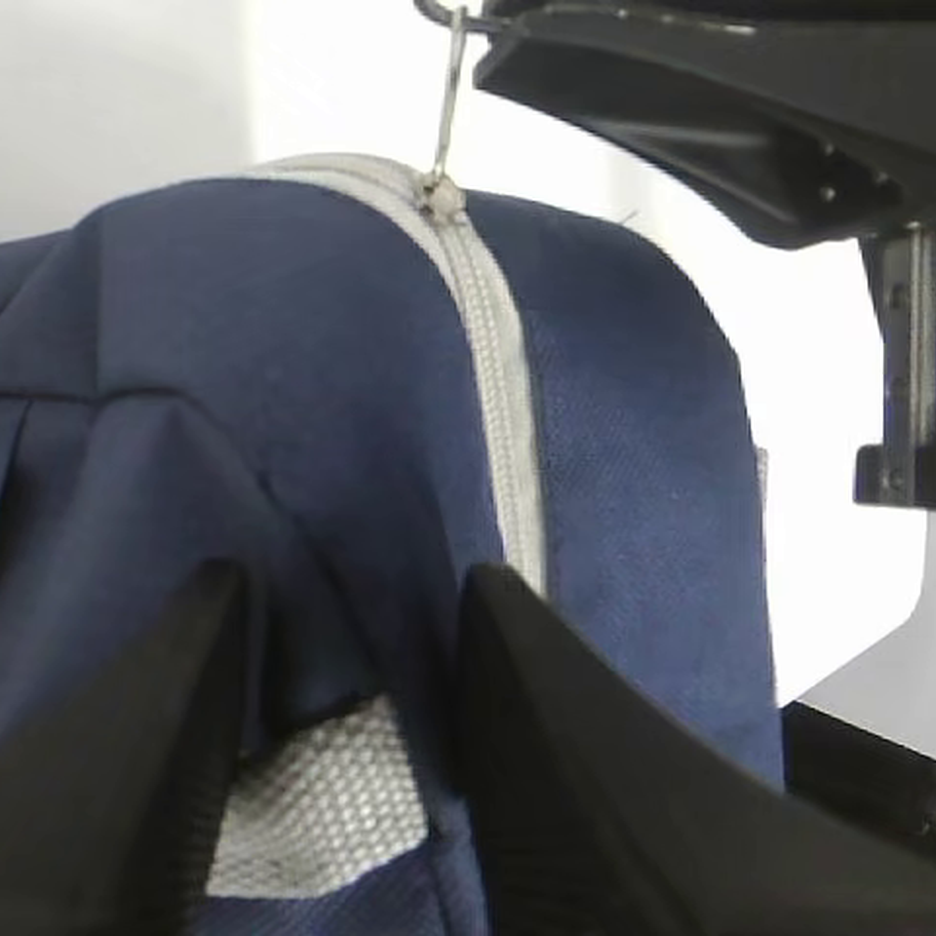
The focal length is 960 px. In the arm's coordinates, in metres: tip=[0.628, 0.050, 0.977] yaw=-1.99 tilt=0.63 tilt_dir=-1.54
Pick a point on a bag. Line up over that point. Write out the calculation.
Bag: at (359, 390)
Where the gripper would land: (367, 719)
Offset right in the image: about 0.001 m
Offset up in the image: about 0.041 m
Image right, in the arm's axes = (cos(yaw), sin(yaw)) = (cos(-1.99), sin(-1.99)) = (-0.407, -0.913)
Image up, in the arm's axes = (-sin(yaw), cos(yaw)) = (0.913, -0.407)
Move = offset right * image right + offset up * image up = 0.001 * (-0.407, -0.913) + 0.041 * (0.913, -0.407) = (0.037, -0.018) m
Target = tip + move = (0.628, 0.050) + (0.037, -0.018) = (0.665, 0.032) m
Distance to move = sqrt(0.037^2 + (-0.018)^2) = 0.041 m
Lined up already (within 0.02 m)? 0.041 >= 0.02, so no
